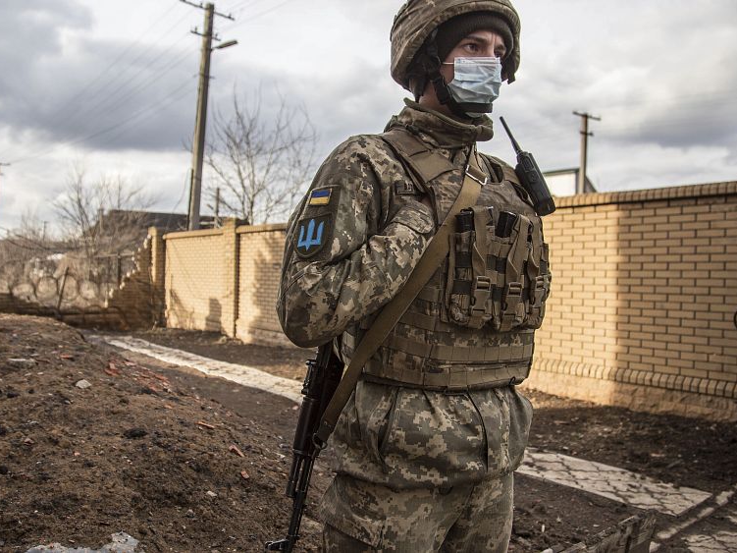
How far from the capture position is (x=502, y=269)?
1.55 metres

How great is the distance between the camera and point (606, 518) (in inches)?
150

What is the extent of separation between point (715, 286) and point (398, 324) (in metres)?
4.83

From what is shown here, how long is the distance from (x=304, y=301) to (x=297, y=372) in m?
7.47

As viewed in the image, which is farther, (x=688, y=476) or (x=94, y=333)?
(x=94, y=333)

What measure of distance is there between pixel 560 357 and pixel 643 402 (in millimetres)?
974

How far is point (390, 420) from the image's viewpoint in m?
1.44

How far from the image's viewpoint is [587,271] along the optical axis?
6390mm

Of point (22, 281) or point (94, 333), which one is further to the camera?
point (22, 281)

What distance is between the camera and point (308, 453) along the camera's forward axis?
1648 millimetres

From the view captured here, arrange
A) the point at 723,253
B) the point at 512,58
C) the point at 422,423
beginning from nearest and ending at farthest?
the point at 422,423, the point at 512,58, the point at 723,253

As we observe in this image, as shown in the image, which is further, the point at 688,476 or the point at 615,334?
the point at 615,334

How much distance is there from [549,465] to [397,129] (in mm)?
3781

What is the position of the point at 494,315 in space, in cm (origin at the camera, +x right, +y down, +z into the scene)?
(30, 10, 153)

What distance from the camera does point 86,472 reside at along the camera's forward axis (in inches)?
107

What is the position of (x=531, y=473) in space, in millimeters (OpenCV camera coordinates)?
(1153, 1405, 4518)

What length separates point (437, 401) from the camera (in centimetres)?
148

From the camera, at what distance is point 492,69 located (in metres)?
1.63

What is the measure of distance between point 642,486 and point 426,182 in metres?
3.69

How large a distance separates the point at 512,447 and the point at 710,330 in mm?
4557

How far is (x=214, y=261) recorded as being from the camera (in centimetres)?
1320

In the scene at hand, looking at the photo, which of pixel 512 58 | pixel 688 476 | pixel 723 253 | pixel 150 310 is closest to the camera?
pixel 512 58

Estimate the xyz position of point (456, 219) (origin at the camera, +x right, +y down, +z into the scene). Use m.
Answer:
(0.21, -0.14, 1.49)
